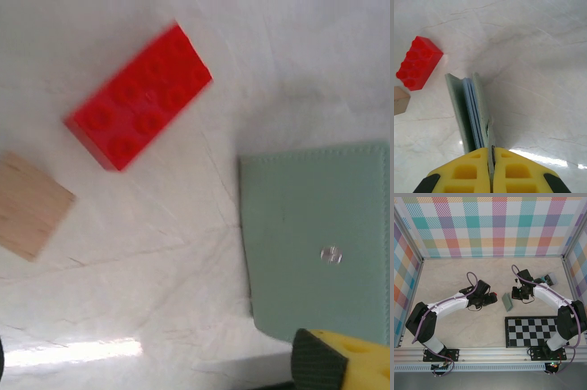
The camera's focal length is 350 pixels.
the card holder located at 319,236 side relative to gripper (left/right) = right
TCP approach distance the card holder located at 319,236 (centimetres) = 8
